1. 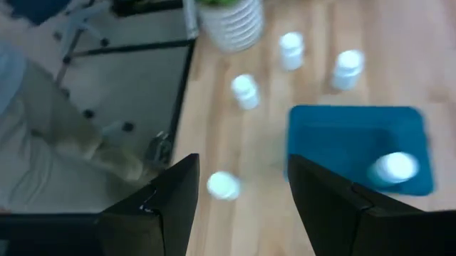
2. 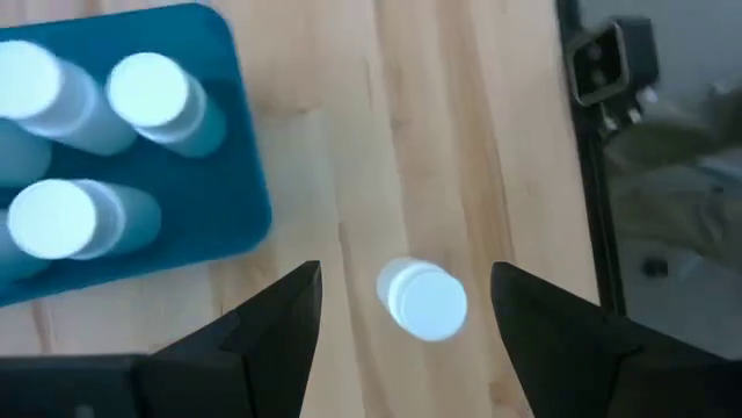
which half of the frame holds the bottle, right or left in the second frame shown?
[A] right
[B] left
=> B
